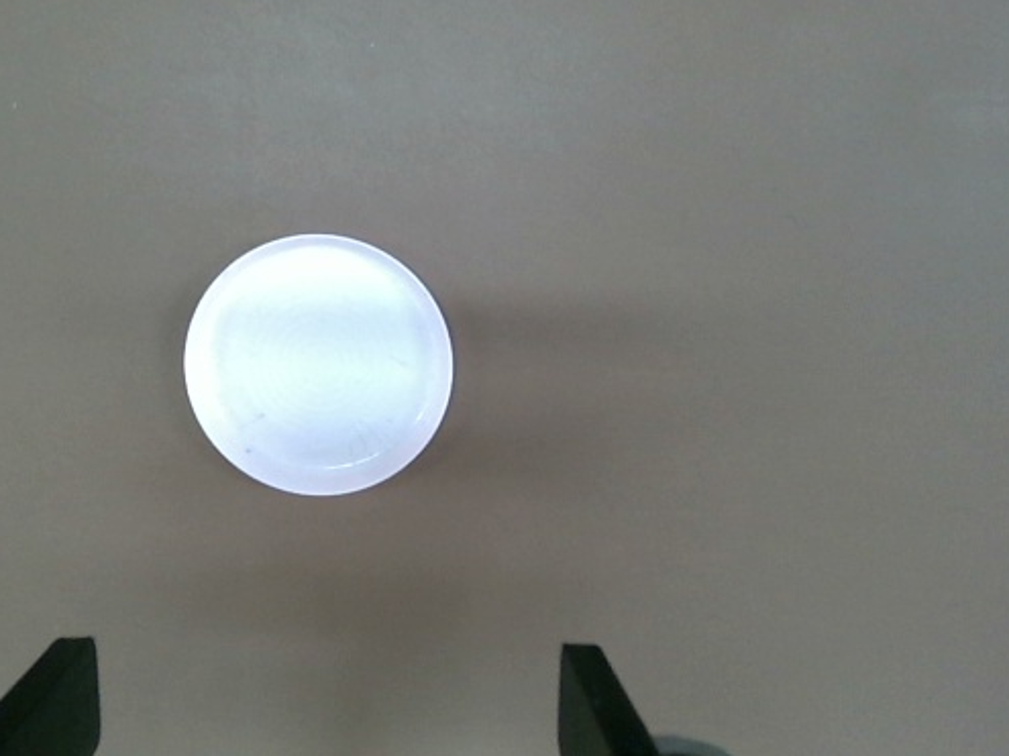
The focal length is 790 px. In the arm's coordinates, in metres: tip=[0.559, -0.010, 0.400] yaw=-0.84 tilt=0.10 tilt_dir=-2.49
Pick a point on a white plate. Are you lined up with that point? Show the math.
White plate: at (316, 351)
Spot straight below the gripper: (371, 340)
Gap right in the image: about -0.039 m
Gap up in the image: about -0.007 m
Image right, in the arm's axes = (cos(yaw), sin(yaw)) = (cos(-0.84), sin(-0.84)) = (0.667, -0.745)
Image up, in the arm's axes = (-sin(yaw), cos(yaw)) = (0.745, 0.667)
Move = gap right * image right + gap up * image up = -0.039 * (0.667, -0.745) + (-0.007) * (0.745, 0.667) = (-0.031, 0.024) m
Target = tip + move = (0.559, -0.010) + (-0.031, 0.024) = (0.528, 0.014) m
Distance to move = sqrt((-0.031)^2 + 0.024^2) = 0.039 m
Lined up (within 0.02 m)? 0.039 >= 0.02, so no
